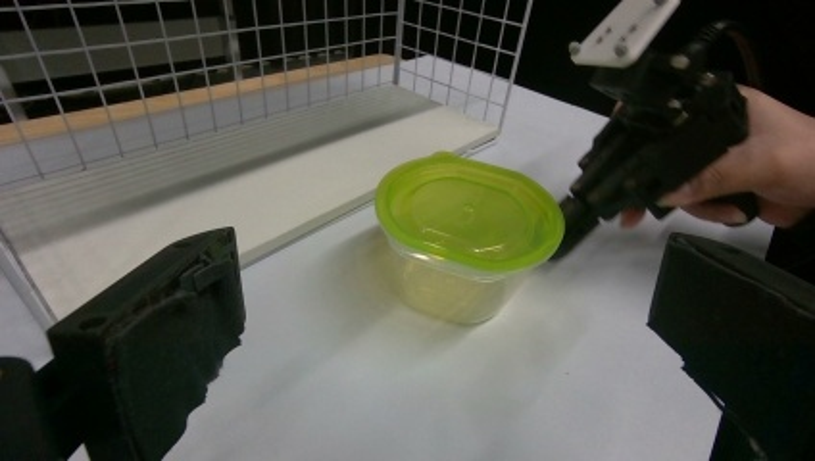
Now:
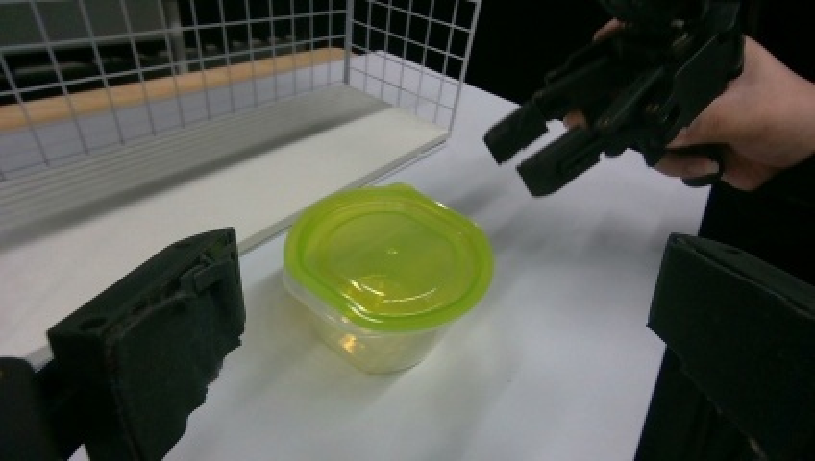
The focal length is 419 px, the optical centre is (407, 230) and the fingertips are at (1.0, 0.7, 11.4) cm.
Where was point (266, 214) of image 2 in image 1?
[320, 202]
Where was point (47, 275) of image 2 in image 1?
[119, 252]
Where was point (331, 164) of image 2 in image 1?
[382, 157]
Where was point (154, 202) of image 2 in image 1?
[216, 190]
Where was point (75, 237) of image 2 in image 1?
[144, 219]
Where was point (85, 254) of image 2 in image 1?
[153, 234]
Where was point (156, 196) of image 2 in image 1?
[217, 185]
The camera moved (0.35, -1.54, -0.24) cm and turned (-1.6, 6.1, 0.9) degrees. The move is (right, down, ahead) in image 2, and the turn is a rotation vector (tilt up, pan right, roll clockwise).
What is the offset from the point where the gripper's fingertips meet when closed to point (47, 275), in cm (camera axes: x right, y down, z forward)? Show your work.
Match in image 1: (119, 252)
Lens distortion: small
Without the rotation = (119, 252) rotated by (1.6, -6.1, -0.9) degrees = (49, 247)
Disparity in y = 247 − 275 = -28 px
Pixels from centre = 247 − 230 = 17 px
Depth = (focal length × move down − pixels from centre × move ahead) / disparity = (419 × (-1.54) − 17 × (-0.24)) / (-28) = (-645.26 − (-4.08)) / (-28) = -641.18 / (-28) = 22.9 cm
Right of the camera ≈ -20.0 cm
Down from the camera ≈ 2.5 cm
Offset = (right, down, depth) − fingertips = (-20.0, 2.5, 22.9) − (1.0, 0.7, 11.4) = (-21.0, 1.8, 11.5) cm
Between the fingers? no
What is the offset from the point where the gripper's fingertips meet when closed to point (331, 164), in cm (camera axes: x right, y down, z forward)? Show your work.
Match in image 1: (382, 157)
Lens distortion: small
Without the rotation = (382, 157) rotated by (1.6, -6.1, -0.9) degrees = (335, 145)
Disparity in y = 145 − 164 = -19 px
Pixels from centre = 145 − 230 = -85 px
Depth = (focal length × move down − pixels from centre × move ahead) / disparity = (419 × (-1.54) − (-85) × (-0.24)) / (-19) = (-645.26 − 20.4) / (-19) = -665.66 / (-19) = 35.0 cm
Right of the camera = (x − centre x) × depth / focal length = (331 − 407) × 35.0 / 419 = -6.3 cm
Down from the camera = (y − centre y) × depth / focal length = (164 − 230) × 35.0 / 419 = -5.5 cm
Offset = (right, down, depth) − fingertips = (-6.3, -5.5, 35.0) − (1.0, 0.7, 11.4) = (-7.3, -6.2, 23.6) cm
Between the fingers? no
